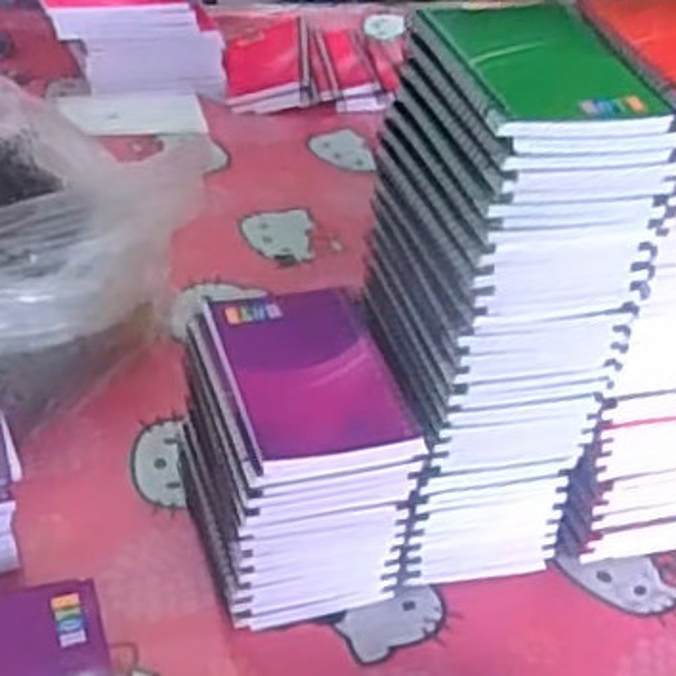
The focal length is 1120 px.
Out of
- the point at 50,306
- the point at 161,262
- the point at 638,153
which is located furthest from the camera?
the point at 161,262

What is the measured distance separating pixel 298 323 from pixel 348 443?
0.10 m

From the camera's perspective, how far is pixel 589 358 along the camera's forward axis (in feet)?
1.79

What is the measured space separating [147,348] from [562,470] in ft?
0.99

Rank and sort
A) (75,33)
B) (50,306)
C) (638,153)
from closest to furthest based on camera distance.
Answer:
1. (638,153)
2. (50,306)
3. (75,33)

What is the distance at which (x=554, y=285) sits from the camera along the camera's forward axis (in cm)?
51.0

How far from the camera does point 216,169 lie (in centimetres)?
101.6

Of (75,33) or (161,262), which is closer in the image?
(161,262)

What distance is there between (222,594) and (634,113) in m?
0.33

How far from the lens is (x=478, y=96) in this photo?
1.584 feet

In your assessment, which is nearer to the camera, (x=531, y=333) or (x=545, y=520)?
(x=531, y=333)

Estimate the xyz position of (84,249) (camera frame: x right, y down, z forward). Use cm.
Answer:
(-15.2, -5.4, 68.3)

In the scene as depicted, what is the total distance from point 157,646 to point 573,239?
0.966 feet

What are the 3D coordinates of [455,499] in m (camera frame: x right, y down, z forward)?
(0.061, 0.084, 0.587)

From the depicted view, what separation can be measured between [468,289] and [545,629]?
0.22m

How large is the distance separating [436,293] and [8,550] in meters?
0.26

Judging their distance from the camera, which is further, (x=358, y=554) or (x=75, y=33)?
(x=75, y=33)

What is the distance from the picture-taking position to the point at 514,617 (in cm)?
61.8

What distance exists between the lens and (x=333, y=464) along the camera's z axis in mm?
537

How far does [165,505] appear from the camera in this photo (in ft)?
2.18

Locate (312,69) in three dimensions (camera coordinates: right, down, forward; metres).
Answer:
(-0.026, -0.268, 1.113)

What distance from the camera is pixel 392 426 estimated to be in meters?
0.55

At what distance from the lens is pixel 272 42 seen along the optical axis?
1.18 m
